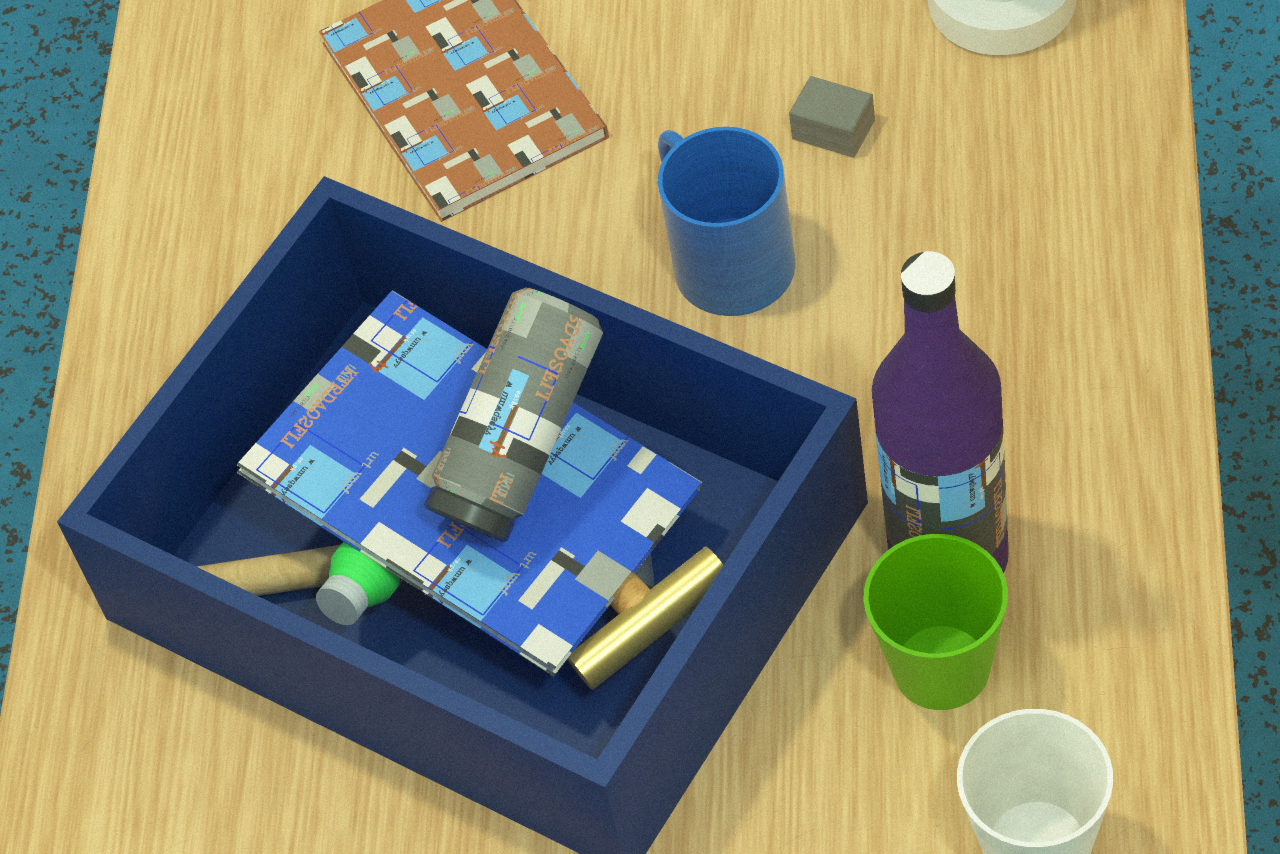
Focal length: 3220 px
Is the bottle near (940,421) less than 0.88 metres out from the lens?
no

please estimate depth for the cup near (1035,784)
approximately 1.92 metres

Work out how far the jar near (513,413) is from the camera's viewpoint.
approximately 1.95 metres

distance camera point (115,375)
approximately 2.20 metres

Can you tell how far point (527,497) is from the camera?
approximately 1.96 metres

Need depth of point (495,623) from the camera.
approximately 1.97 metres

distance from camera to point (439,255)?
approximately 2.09 metres

